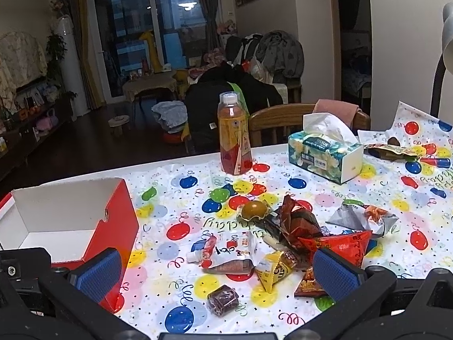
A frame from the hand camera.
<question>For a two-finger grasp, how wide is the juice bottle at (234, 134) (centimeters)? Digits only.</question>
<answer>6.4</answer>
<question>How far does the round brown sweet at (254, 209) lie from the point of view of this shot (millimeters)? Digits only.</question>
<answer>517</answer>
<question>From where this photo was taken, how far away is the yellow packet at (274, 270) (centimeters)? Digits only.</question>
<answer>38.0</answer>
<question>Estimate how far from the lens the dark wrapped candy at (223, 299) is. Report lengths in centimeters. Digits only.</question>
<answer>35.7</answer>
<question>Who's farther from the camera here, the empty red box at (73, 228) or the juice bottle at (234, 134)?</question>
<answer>juice bottle</answer>
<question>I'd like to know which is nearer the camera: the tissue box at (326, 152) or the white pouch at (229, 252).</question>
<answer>white pouch</answer>
